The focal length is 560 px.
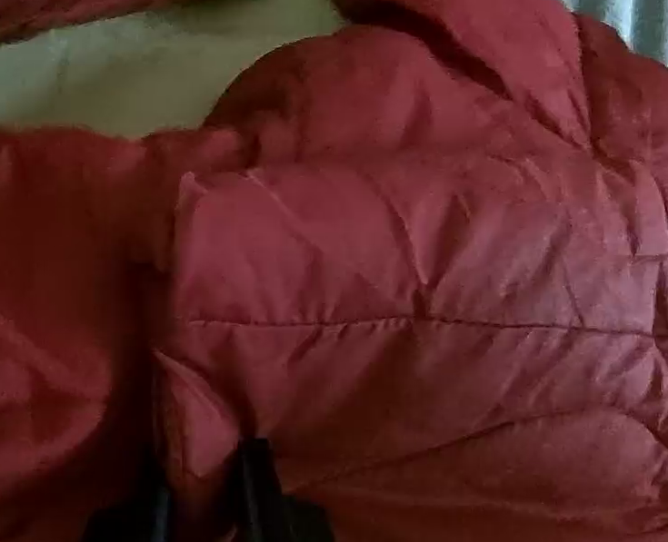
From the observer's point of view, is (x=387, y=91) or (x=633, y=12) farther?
(x=633, y=12)

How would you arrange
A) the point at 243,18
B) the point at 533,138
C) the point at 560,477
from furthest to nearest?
the point at 243,18
the point at 533,138
the point at 560,477

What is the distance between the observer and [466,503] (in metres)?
0.136

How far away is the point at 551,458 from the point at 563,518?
0.71 inches

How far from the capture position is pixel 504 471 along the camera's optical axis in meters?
0.139

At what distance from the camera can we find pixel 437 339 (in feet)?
0.455

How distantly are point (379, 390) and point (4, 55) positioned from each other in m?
0.231

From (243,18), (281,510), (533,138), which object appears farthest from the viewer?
(243,18)

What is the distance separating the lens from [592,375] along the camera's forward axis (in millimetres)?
153

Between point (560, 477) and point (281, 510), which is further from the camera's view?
point (560, 477)

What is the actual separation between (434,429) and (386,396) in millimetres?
16

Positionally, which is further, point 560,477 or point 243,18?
point 243,18

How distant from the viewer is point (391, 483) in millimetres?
133

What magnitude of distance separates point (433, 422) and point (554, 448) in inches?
1.54

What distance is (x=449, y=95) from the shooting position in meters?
0.188

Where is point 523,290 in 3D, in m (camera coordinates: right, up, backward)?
(0.052, -0.005, -0.149)

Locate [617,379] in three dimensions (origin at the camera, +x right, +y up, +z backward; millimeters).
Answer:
(89, -31, -157)

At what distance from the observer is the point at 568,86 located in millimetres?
221

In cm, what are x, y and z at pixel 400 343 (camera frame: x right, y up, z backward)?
(1.6, -1.7, -13.6)

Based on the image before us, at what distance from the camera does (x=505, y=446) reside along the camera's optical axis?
0.141m

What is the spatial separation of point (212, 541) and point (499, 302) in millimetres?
92

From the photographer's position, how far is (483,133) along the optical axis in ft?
0.607

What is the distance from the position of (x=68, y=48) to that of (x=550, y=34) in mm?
225
